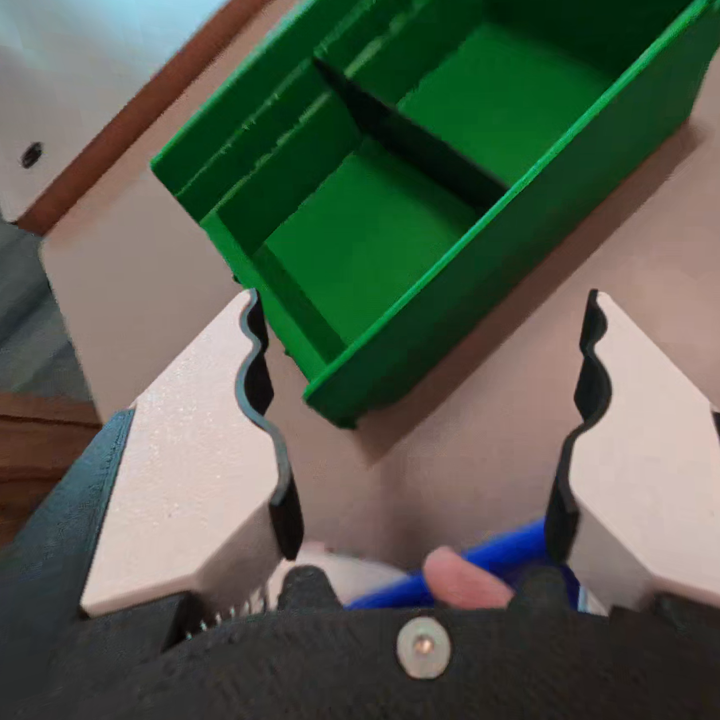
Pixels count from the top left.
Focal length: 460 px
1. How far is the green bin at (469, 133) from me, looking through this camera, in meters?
0.322m
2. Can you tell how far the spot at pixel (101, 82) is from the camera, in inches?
21.6in
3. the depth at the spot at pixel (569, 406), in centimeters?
24.8cm
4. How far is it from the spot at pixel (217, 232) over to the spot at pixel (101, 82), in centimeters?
35.9cm
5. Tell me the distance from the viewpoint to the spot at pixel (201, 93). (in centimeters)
49.5cm
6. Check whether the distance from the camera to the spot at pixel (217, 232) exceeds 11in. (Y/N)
Y
